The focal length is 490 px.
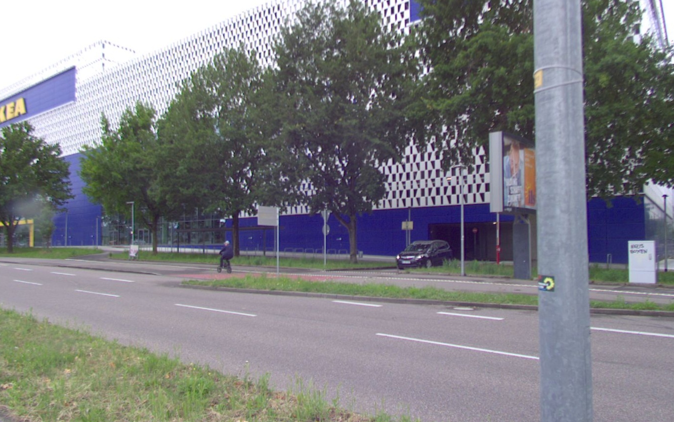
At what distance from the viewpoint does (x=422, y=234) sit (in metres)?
43.6

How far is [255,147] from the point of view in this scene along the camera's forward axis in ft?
109

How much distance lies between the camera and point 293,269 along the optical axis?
27.7m

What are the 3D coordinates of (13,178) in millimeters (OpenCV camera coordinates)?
(-37291, -3616, 55612)

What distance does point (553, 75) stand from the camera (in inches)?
78.7

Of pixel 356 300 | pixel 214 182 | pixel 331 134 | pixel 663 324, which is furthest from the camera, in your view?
pixel 214 182

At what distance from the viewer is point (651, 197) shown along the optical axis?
122 feet

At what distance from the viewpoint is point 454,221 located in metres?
41.9

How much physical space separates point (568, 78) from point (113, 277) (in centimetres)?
2591

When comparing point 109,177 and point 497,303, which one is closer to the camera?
point 497,303

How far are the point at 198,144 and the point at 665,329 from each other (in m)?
30.5

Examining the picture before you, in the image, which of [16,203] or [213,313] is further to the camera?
[16,203]

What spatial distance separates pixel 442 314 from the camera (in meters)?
11.0

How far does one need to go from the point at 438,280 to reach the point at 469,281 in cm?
124

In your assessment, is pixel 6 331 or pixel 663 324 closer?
pixel 6 331

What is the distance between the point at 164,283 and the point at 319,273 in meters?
8.22

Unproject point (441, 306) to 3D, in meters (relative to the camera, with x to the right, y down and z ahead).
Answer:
(2.66, 2.39, 12.69)

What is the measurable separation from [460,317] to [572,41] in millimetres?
9119

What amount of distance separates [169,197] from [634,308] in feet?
107

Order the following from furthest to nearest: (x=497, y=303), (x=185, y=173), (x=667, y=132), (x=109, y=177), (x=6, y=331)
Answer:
(x=109, y=177) > (x=185, y=173) > (x=667, y=132) > (x=497, y=303) > (x=6, y=331)

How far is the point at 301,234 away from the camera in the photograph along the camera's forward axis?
51574 mm

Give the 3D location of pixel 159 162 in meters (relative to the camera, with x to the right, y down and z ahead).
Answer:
(-12.92, -3.43, 35.61)

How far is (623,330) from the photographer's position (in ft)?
29.2
